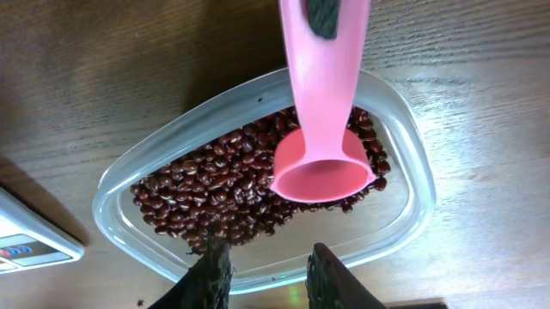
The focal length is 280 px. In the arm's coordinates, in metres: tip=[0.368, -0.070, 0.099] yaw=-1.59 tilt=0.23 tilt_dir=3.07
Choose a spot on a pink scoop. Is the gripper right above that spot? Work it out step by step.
Pink scoop: pixel (323, 172)
Where the gripper would land: (274, 161)
Error right in the picture ≈ 0.026 m
Error up in the picture ≈ -0.010 m
Picture right, in the arm's axes = (cos(yaw), sin(yaw)) = (cos(-1.59), sin(-1.59)) = (-0.019, -1.000)
Picture up, in the arm's axes = (-sin(yaw), cos(yaw)) = (1.000, -0.019)
Move = error right · picture right + error up · picture up = 0.026 · (-0.019, -1.000) + (-0.010) · (1.000, -0.019) = (-0.010, -0.026) m
Target = tip + move = (0.368, -0.070) + (-0.010, -0.026) = (0.358, -0.096) m
Length of the move = √((-0.010)² + (-0.026)²) = 0.028 m
Lined up (within 0.02 m)? 0.028 ≥ 0.02, so no
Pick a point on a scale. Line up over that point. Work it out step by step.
Scale: pixel (37, 245)
Where the gripper would land: (274, 161)
Error right in the picture ≈ -0.221 m
Error up in the picture ≈ -0.140 m
Picture right, in the arm's axes = (cos(yaw), sin(yaw)) = (cos(-1.59), sin(-1.59)) = (-0.019, -1.000)
Picture up, in the arm's axes = (-sin(yaw), cos(yaw)) = (1.000, -0.019)
Move = error right · picture right + error up · picture up = -0.221 · (-0.019, -1.000) + (-0.140) · (1.000, -0.019) = (-0.136, 0.224) m
Target = tip + move = (0.368, -0.070) + (-0.136, 0.224) = (0.232, 0.154) m
Length of the move = √((-0.136)² + 0.224²) = 0.262 m
Lined up to begin with (within 0.02 m)? 0.262 ≥ 0.02, so no
